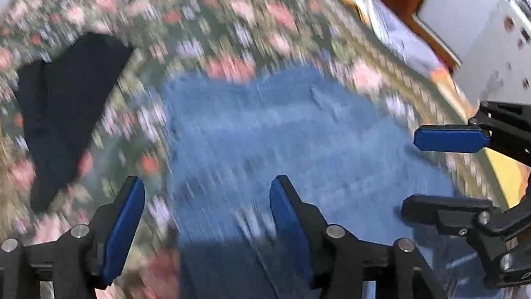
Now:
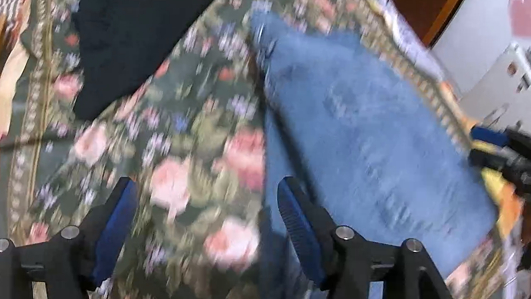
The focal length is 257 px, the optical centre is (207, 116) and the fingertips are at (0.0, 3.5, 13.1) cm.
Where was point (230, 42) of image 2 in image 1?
[151, 115]
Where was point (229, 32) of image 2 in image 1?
[148, 103]
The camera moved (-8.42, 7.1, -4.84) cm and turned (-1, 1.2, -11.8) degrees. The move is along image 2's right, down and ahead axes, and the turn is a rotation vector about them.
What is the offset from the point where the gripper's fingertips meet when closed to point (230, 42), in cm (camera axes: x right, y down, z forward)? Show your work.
Match in image 1: (151, 115)
Lens distortion: small
Without the rotation = (151, 115) rotated by (1, -1.2, 11.8) degrees = (147, 98)
Parallax in x = 147 - 230 = -83 px
Pixels from centre = 147 - 207 = -60 px
Depth = (focal length · move right - pixels from centre · move ahead) / parallax = (257 · (-8.42) - (-60) · (-4.84)) / (-83) = (-2163.94 - 290.4) / (-83) = -2454.34 / (-83) = 29.6 cm
Right of the camera ≈ 2.7 cm
Down from the camera ≈ -8.8 cm
From the fingertips = (right, down, depth) - fingertips = (2.7, -8.8, 29.6) - (0.0, 3.5, 13.1) = (2.7, -12.3, 16.5) cm
Between the fingers? no
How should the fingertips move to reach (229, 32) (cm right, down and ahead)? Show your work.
Match in image 1: (148, 103)
Lens distortion: small
Without the rotation = (148, 103) rotated by (1, -1.2, 11.8) degrees = (147, 86)
Parallax in x = 147 - 229 = -82 px
Pixels from centre = 147 - 207 = -60 px
Depth = (focal length · move right - pixels from centre · move ahead) / parallax = (257 · (-8.42) - (-60) · (-4.84)) / (-82) = (-2163.94 - 290.4) / (-82) = -2454.34 / (-82) = 29.9 cm
Right of the camera ≈ 2.7 cm
Down from the camera ≈ -10.1 cm
From the fingertips = (right, down, depth) - fingertips = (2.7, -10.1, 29.9) - (0.0, 3.5, 13.1) = (2.7, -13.6, 16.8) cm
Between the fingers? no
